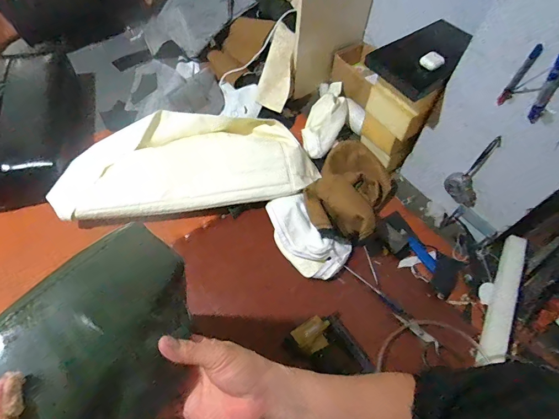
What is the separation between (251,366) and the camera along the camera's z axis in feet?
1.207

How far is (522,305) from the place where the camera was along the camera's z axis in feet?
2.986

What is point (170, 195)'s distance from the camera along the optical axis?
900 mm

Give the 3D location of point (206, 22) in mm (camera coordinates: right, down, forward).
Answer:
(-256, -657, 1218)

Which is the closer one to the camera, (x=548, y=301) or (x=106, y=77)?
(x=548, y=301)

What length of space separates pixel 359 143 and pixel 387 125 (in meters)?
0.103

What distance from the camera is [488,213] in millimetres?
942

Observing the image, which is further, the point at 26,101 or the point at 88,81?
the point at 88,81

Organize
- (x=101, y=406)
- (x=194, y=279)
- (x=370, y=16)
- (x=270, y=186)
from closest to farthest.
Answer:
(x=101, y=406) → (x=194, y=279) → (x=270, y=186) → (x=370, y=16)

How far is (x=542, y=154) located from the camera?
2.666ft

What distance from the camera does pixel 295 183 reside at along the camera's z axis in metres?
0.960

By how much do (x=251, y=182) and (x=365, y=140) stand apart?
1.285 feet

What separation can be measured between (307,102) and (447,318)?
0.757 m

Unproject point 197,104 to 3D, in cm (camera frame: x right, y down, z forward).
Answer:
(-26.6, -34.2, 112.8)

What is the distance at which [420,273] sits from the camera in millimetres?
929

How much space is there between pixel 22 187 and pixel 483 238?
1.271m

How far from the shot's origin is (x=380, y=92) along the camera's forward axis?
93.4cm

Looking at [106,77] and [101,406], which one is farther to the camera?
[106,77]

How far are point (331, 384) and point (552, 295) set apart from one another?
33.62 inches

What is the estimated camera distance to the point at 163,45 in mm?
1277

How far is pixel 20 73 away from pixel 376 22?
112.8 centimetres

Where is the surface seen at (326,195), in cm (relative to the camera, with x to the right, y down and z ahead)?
(12.3, -3.5, 90.8)

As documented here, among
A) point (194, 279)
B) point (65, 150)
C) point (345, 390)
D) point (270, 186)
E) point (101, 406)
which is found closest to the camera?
point (101, 406)
